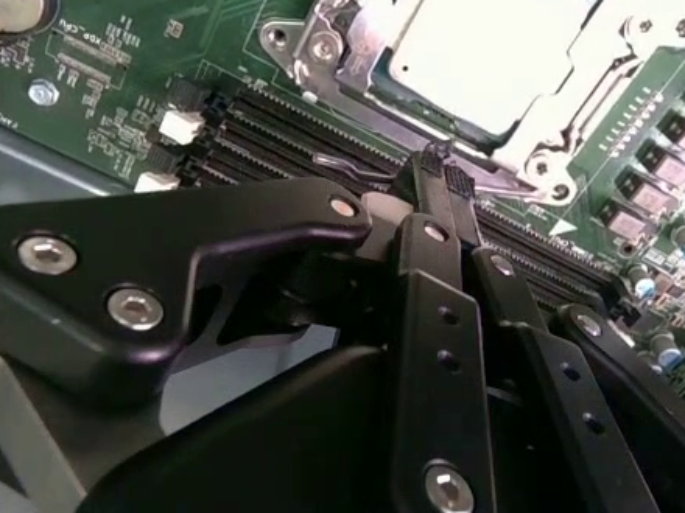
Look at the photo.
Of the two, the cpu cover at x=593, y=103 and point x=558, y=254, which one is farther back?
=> Point x=558, y=254
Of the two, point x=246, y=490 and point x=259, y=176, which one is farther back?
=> Point x=259, y=176
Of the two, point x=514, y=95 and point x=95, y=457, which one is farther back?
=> Point x=514, y=95
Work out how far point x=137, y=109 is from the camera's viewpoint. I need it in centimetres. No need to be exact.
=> 18 centimetres
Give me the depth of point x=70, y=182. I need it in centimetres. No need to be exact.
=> 19 centimetres
